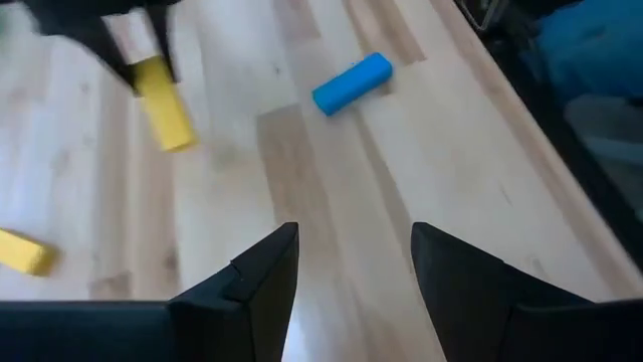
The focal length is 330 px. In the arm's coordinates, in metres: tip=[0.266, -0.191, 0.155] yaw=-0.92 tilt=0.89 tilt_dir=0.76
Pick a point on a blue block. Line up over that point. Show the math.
Blue block: at (363, 78)
Where the gripper would land: (366, 311)
Gap right in the picture: about 0.010 m
Gap up in the picture: about 0.192 m
Picture right, in the arm's axes = (cos(yaw), sin(yaw)) = (cos(-0.92), sin(-0.92)) = (0.606, -0.796)
Picture up, in the arm's axes = (-sin(yaw), cos(yaw)) = (0.796, 0.606)
Move = gap right * picture right + gap up * picture up = 0.010 * (0.606, -0.796) + 0.192 * (0.796, 0.606) = (0.159, 0.108) m
New position = tip + move = (0.266, -0.191) + (0.159, 0.108) = (0.425, -0.083) m
Length of the move = sqrt(0.159^2 + 0.108^2) = 0.192 m
Lined up before moving (within 0.02 m)? 0.192 >= 0.02, so no
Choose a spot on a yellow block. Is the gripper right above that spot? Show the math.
Yellow block: at (155, 85)
Where the gripper would land: (366, 311)
Gap right in the picture: about -0.150 m
Gap up in the picture: about 0.153 m
Picture right, in the arm's axes = (cos(yaw), sin(yaw)) = (cos(-0.92), sin(-0.92)) = (0.606, -0.796)
Picture up, in the arm's axes = (-sin(yaw), cos(yaw)) = (0.796, 0.606)
Move = gap right * picture right + gap up * picture up = -0.150 * (0.606, -0.796) + 0.153 * (0.796, 0.606) = (0.031, 0.212) m
New position = tip + move = (0.266, -0.191) + (0.031, 0.212) = (0.297, 0.021) m
Length of the move = sqrt(0.031^2 + 0.212^2) = 0.214 m
Lined up (within 0.02 m)? 0.214 >= 0.02, so no
